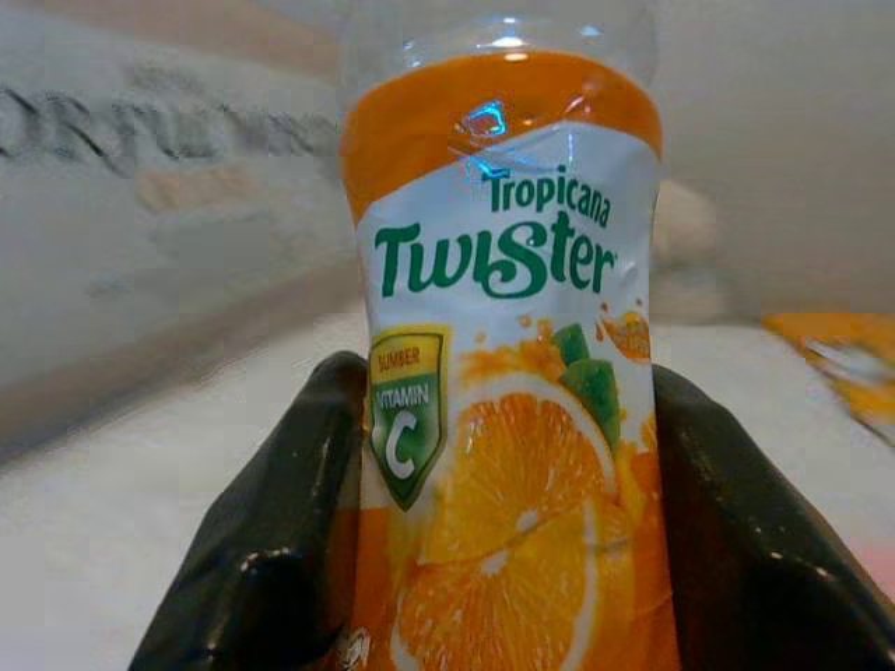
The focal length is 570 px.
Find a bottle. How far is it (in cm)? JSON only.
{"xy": [504, 322], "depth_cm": 7.1}
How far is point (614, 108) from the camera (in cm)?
7.7
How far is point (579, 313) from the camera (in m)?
0.073
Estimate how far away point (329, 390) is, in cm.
8.2
